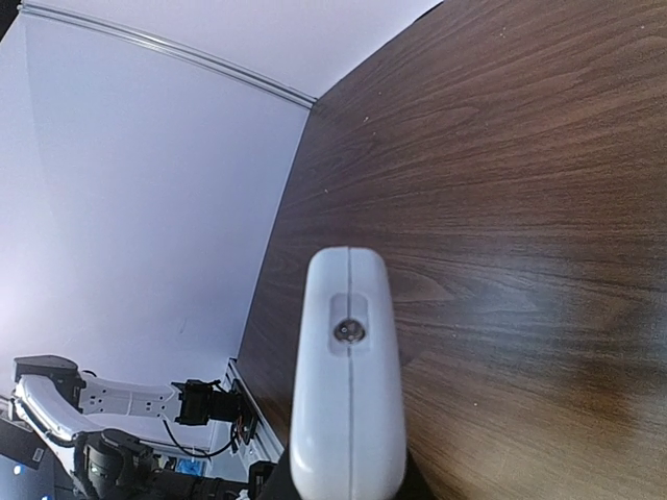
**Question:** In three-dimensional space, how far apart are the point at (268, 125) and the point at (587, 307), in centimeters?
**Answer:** 88.1cm

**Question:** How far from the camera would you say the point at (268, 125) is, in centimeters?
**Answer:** 90.2cm

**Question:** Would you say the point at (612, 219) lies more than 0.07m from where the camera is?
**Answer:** yes

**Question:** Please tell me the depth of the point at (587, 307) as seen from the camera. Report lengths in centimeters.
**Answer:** 17.6cm

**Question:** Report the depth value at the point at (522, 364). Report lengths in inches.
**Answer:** 8.1in

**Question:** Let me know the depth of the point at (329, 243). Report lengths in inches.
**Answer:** 20.7in

